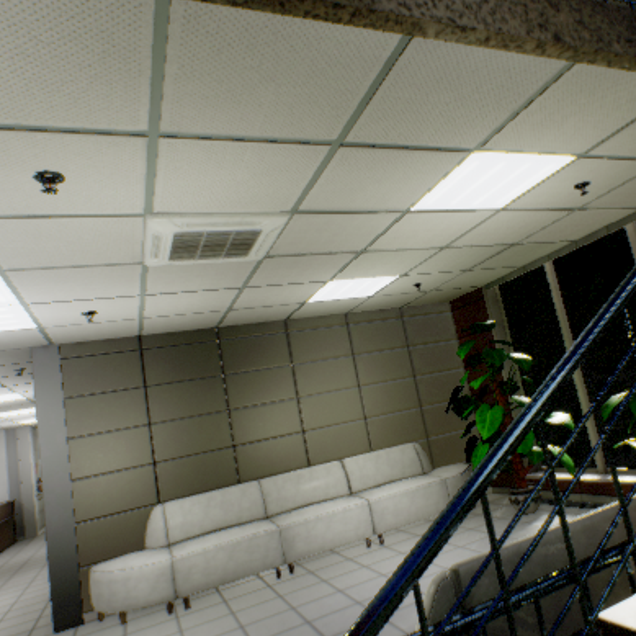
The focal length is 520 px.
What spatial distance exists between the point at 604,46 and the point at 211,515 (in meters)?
6.49

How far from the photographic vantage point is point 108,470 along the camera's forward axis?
6.90m

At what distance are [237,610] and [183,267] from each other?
3.56 metres

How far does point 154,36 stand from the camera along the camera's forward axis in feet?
6.96

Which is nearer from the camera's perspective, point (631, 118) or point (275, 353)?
point (631, 118)

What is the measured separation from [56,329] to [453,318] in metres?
5.94

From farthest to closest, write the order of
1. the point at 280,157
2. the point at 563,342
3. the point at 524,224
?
the point at 563,342 → the point at 524,224 → the point at 280,157

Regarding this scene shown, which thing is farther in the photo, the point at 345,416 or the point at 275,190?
the point at 345,416

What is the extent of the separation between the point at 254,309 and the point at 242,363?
1.05 m

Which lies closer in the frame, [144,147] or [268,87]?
[268,87]

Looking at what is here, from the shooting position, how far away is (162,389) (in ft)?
23.9

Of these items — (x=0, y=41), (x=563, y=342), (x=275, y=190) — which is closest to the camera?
(x=0, y=41)

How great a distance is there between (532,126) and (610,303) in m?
1.73

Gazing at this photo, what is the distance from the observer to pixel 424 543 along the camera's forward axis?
1495 millimetres

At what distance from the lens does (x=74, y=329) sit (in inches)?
253

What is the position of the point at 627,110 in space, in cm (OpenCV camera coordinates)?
(201, -135, 315)

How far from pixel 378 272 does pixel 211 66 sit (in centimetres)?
408

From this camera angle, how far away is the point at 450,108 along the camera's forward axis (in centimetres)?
287

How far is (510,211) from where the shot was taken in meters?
4.76

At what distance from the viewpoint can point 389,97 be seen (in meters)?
2.69

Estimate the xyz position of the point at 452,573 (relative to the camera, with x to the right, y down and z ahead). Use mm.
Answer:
(516, 963, 1936)

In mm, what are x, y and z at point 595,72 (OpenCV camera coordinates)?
(1540, -1354, 2698)

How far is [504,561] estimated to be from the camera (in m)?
1.99
